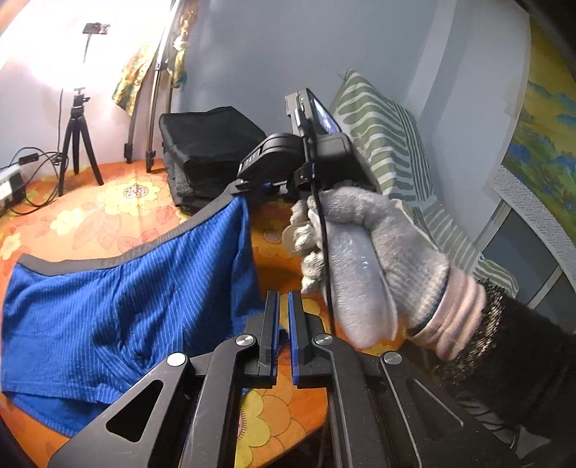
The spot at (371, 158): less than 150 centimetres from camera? Yep
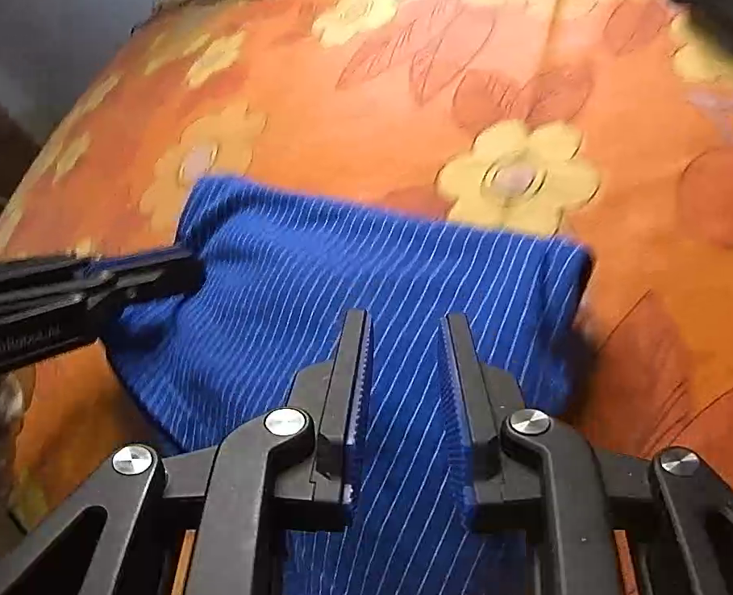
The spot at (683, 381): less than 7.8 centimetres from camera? Nope
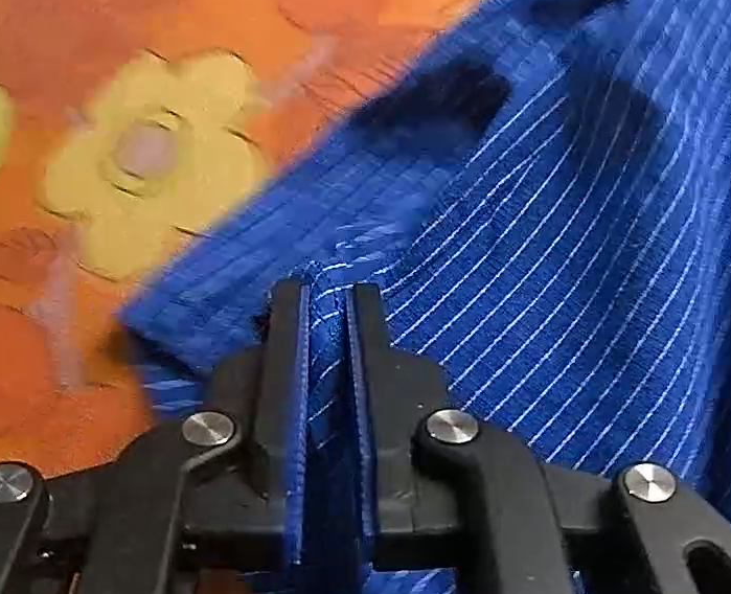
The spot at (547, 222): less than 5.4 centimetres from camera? Nope
